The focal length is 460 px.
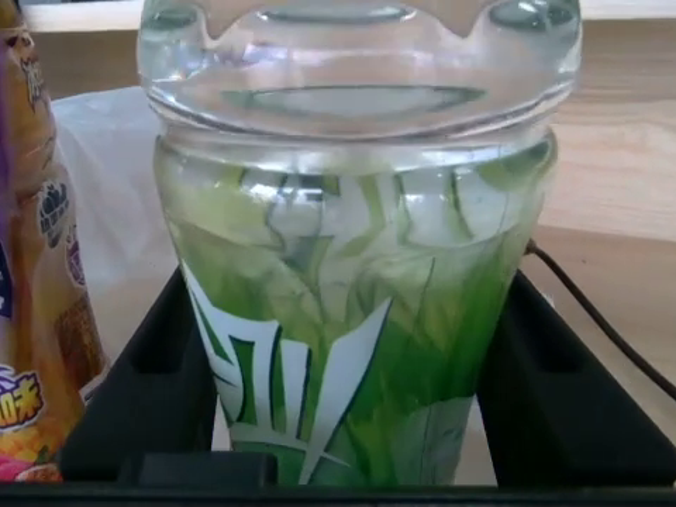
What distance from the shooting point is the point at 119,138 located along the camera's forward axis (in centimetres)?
19.9

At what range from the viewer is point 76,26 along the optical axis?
1.073ft

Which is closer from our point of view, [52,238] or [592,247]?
[52,238]

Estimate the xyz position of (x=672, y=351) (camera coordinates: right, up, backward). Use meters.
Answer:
(0.181, -0.053, -0.261)

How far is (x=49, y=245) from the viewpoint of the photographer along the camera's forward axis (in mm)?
118

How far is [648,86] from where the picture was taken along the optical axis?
0.33 m

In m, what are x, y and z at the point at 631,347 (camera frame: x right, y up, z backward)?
(0.162, -0.052, -0.264)

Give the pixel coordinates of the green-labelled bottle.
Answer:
(352,352)

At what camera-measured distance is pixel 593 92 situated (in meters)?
0.34

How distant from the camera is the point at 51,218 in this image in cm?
11.8

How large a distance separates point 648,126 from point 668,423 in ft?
0.71

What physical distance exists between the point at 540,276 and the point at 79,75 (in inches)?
16.87

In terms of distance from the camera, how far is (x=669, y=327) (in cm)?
27.8

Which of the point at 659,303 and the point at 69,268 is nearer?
the point at 69,268

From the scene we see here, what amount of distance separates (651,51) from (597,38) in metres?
0.03

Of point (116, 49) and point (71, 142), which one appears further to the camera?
point (116, 49)

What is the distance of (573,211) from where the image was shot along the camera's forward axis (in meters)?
0.38
